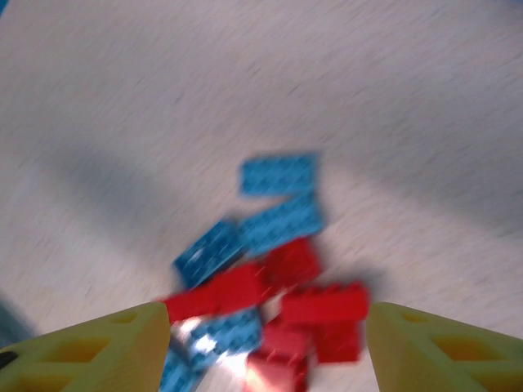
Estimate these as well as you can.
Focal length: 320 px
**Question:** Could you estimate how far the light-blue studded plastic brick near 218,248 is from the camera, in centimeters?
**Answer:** about 27.0 centimeters

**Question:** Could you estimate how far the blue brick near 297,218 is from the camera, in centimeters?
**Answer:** about 25.5 centimeters

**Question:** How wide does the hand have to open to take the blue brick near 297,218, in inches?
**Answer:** about 1.2 inches

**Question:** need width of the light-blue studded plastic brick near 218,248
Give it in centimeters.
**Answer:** about 3.3 centimeters

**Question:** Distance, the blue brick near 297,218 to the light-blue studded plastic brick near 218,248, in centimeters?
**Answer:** about 7.1 centimeters

